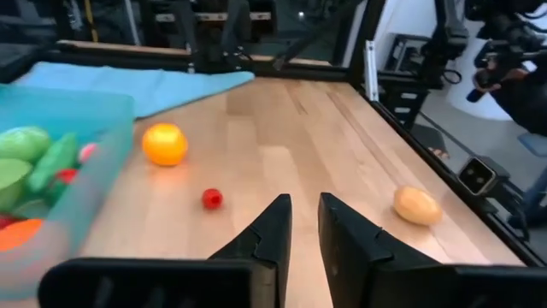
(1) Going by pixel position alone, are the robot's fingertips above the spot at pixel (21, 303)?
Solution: Yes.
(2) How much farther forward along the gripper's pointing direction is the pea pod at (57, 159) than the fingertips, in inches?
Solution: 7.6 inches along the approach axis.
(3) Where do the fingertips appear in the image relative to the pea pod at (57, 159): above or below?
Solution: The fingertips appear below the pea pod at (57, 159) in the image.
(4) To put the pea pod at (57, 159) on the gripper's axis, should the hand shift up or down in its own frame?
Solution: The gripper should go down.
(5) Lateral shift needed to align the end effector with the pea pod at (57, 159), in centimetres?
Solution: Maybe 25.8 centimetres to the left.
